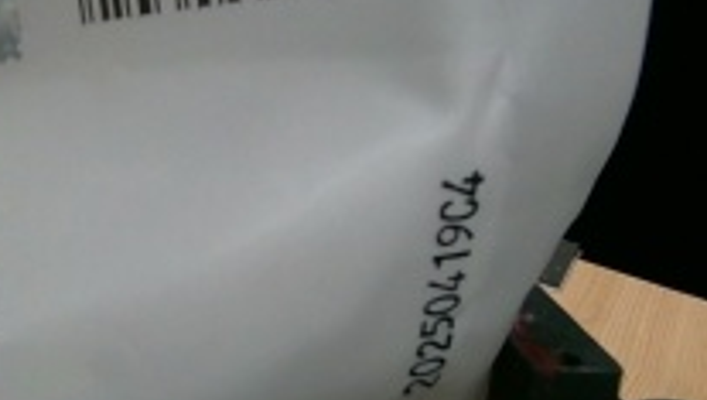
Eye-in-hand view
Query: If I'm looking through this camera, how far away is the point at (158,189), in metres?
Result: 0.06
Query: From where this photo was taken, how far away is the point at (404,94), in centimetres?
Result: 6
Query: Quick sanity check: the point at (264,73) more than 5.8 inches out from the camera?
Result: no
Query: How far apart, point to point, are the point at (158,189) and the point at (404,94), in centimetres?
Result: 2
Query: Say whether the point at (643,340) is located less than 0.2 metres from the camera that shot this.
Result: no
